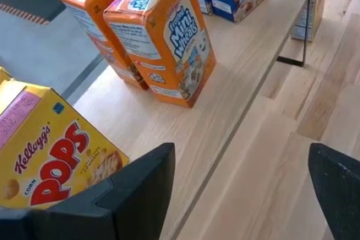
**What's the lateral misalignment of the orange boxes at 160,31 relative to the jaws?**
Centering the tool tip on the orange boxes at 160,31 calls for a sideways translation of 5.9 centimeters left.

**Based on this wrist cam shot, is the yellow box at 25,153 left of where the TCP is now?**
yes

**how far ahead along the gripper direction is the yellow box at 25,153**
The axial distance from the jaws to the yellow box at 25,153 is 6.0 centimeters.

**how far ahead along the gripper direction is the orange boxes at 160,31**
Along where the gripper points, the separation between its tips and the orange boxes at 160,31 is 13.1 centimeters.

